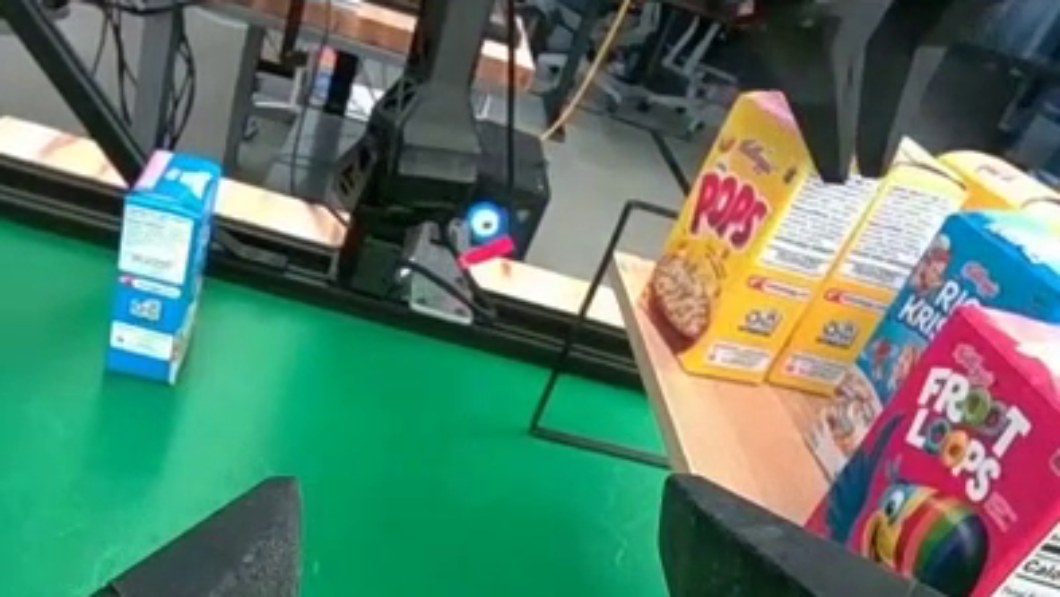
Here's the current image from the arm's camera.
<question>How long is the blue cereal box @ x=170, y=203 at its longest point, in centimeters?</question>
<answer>13.2 cm</answer>
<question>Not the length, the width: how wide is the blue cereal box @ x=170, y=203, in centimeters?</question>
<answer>4.5 cm</answer>
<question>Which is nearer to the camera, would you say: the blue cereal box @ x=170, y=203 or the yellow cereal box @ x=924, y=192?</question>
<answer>The yellow cereal box</answer>
